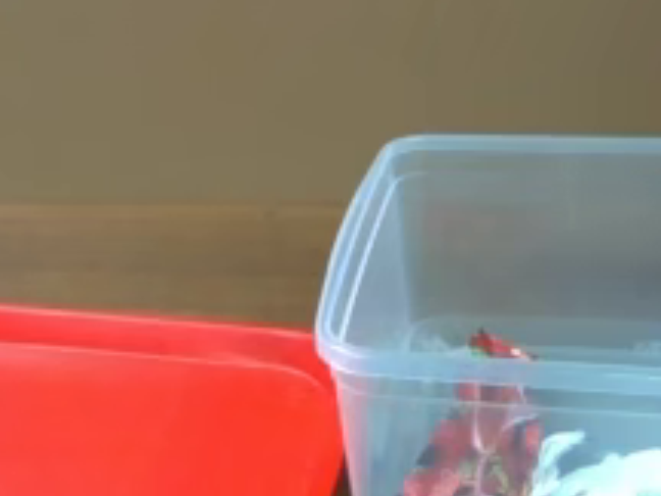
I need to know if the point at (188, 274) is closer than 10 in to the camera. no
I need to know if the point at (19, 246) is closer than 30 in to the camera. yes
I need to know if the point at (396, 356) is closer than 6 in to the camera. no
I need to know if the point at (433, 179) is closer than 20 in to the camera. yes
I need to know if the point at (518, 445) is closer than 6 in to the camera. no
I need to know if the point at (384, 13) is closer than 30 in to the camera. yes
